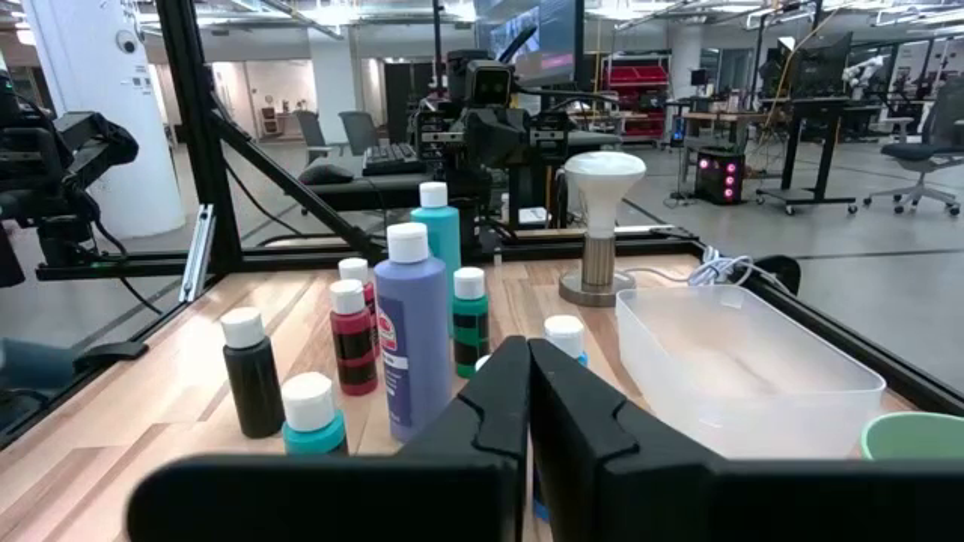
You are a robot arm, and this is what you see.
Euclidean distance, fingertips → the light-blue bottle at (x=437, y=216) (inches)? A rough figure will do. Just the number. -> 15
For the green bottle at (x=470, y=303), what's the left/right correction for the gripper (inches)? A rough figure will do. Just the number. Positive means left. -> 1
From the wrist camera view, is the blue bottle at (x=410, y=273) on the gripper's left side? True or false? -> true
What's the depth of the green bottle at (x=470, y=303) in this frame (inches)? A rough figure will do. Just the number. -> 17
